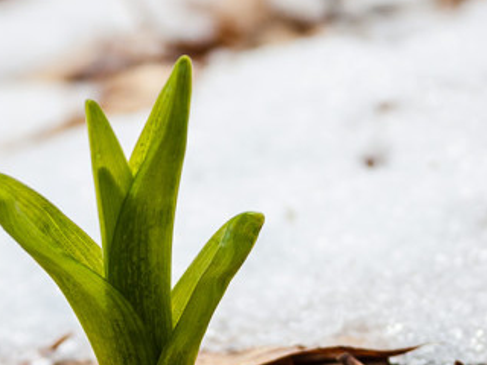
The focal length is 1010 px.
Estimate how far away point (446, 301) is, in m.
0.241
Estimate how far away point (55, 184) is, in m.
0.312
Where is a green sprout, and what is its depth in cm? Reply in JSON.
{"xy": [130, 257], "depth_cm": 17.2}
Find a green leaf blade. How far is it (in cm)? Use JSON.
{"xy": [154, 207], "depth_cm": 17.0}
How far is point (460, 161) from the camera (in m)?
0.294
